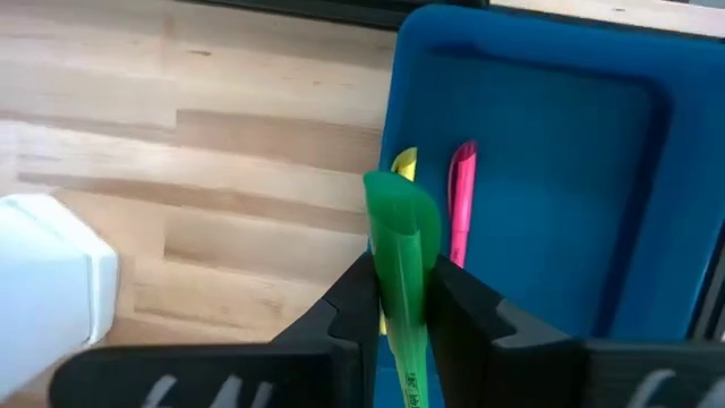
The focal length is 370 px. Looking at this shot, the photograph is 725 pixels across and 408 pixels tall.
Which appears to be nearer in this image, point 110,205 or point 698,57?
point 698,57

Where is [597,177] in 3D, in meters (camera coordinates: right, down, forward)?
(0.162, -0.019, 0.257)

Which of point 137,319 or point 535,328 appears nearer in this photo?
point 535,328

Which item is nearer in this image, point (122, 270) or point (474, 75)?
point (474, 75)

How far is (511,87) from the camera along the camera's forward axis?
0.248 metres

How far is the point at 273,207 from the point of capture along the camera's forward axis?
0.269 metres

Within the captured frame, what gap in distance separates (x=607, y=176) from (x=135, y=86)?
1.110ft

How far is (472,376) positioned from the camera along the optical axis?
6.7cm

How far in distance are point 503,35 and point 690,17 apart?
141 mm

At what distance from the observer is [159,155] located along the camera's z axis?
10.38 inches

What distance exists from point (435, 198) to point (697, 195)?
0.160 m

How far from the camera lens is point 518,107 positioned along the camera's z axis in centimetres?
25.0

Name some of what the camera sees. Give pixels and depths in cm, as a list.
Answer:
- yellow-green pen (404, 164): 24.8 cm
- pink pen (463, 204): 25.7 cm
- green pen (398, 227): 8.5 cm

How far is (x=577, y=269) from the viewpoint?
0.270 meters

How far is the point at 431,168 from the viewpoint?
25.9 cm

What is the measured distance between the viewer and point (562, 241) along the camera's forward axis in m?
0.267

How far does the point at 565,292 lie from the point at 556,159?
0.101m

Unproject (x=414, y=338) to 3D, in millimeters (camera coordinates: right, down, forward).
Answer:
(11, 34, 93)
